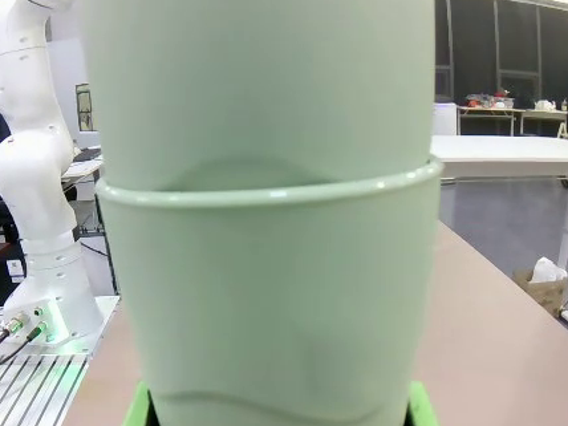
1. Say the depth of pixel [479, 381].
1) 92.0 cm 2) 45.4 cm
2
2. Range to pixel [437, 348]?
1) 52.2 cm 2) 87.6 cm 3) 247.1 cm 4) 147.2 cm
1
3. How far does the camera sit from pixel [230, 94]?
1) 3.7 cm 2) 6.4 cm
2
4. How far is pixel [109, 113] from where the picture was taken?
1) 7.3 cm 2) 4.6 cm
1
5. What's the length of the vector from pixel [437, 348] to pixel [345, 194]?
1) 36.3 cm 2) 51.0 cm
2
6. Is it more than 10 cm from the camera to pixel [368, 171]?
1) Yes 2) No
2
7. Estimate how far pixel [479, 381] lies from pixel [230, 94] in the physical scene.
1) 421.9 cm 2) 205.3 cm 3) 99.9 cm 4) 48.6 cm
4
